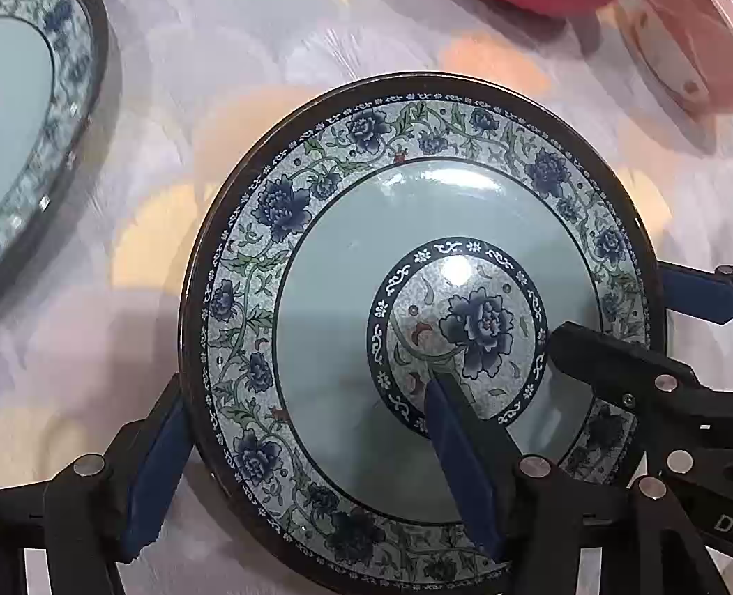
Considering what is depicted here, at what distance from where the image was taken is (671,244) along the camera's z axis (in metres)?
0.20

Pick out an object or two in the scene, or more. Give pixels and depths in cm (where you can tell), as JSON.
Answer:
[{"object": "pink bowl", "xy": [699, 36]}, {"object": "large blue floral plate", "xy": [386, 308], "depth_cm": 13.6}]

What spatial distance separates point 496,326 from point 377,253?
4.9cm

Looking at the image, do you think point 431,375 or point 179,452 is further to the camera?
point 431,375

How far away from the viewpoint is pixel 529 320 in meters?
0.15

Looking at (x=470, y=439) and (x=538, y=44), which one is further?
(x=538, y=44)

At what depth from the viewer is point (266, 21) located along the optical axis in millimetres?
157

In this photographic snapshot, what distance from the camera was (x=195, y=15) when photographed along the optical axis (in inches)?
5.86

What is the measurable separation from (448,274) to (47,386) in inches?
5.68

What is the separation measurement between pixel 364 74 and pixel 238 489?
0.535ft

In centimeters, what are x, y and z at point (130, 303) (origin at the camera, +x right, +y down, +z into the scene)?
(-7.9, 0.3, 12.9)

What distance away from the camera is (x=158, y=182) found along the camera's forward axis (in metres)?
0.14

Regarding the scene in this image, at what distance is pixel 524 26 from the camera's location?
197 mm

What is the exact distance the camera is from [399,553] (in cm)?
12.4

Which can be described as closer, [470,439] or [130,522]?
[130,522]

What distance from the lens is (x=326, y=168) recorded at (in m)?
0.13

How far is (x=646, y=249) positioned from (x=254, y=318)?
15.1cm

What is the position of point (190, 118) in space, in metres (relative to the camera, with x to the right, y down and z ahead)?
(-0.065, -0.068, 0.143)
